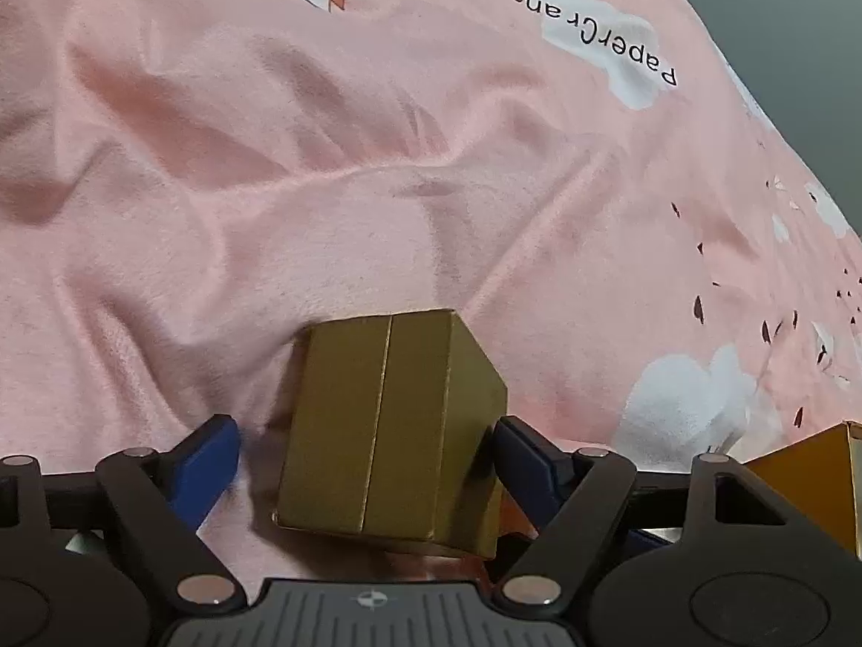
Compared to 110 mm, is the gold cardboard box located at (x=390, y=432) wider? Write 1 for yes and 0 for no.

0

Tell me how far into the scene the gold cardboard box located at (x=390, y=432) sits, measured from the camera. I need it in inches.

4.7 in

